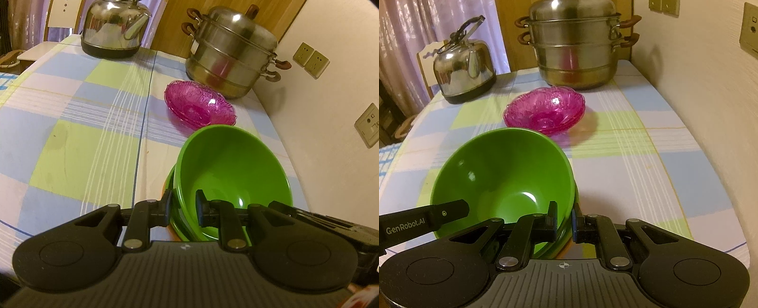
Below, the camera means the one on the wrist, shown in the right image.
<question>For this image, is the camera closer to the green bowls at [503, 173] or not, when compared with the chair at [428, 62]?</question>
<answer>Yes.</answer>
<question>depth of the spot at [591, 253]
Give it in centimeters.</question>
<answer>24 centimeters.</answer>
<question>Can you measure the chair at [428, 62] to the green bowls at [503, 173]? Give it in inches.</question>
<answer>71 inches.</answer>
